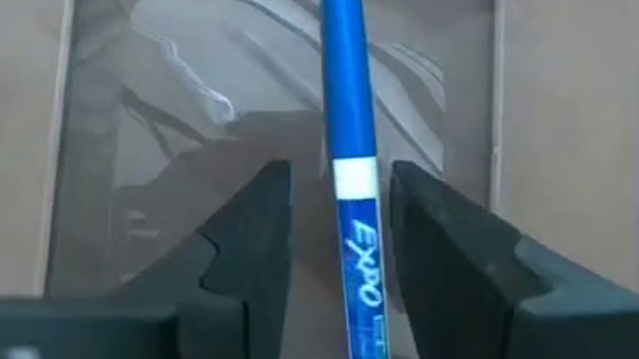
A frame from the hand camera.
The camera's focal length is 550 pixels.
If the hand keeps moving straight where it points, how far until the fingertips are level with the grey bin at [75, 138]?
=> 4.2 centimeters
how far to the blue marker at [347, 153] from the fingertips
=> 1.2 centimeters
pointing line of jaws within 3 centimeters of the grey bin at [75, 138]
(Y/N)
=> N
